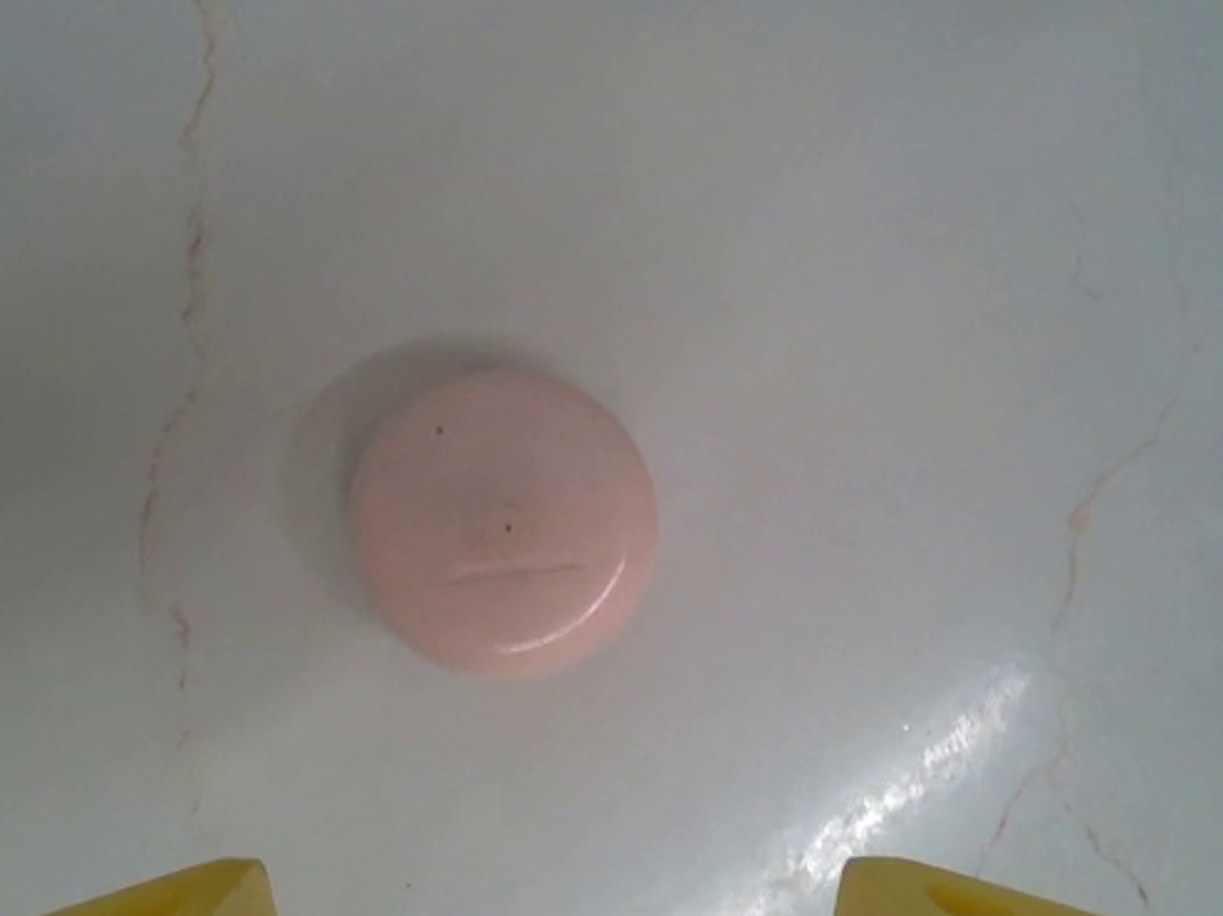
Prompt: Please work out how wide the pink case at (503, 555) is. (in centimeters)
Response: 4.8

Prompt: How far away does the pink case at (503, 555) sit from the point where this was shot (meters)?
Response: 0.148

